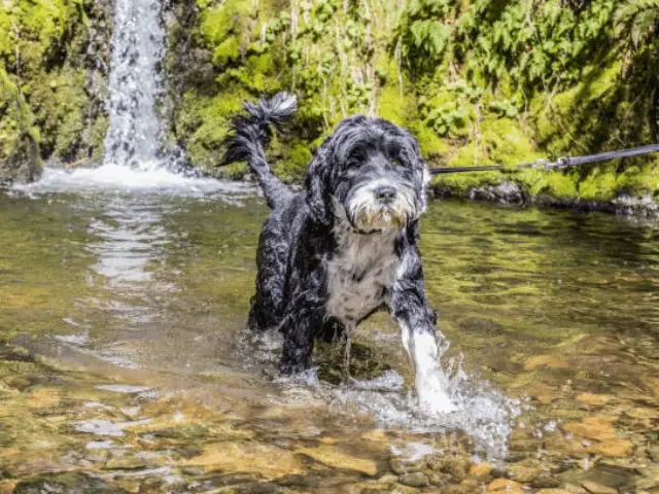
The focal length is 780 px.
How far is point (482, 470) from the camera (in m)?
3.21
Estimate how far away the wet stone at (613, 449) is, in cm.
345.7
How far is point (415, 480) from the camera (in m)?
3.10
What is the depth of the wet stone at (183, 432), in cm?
349.6
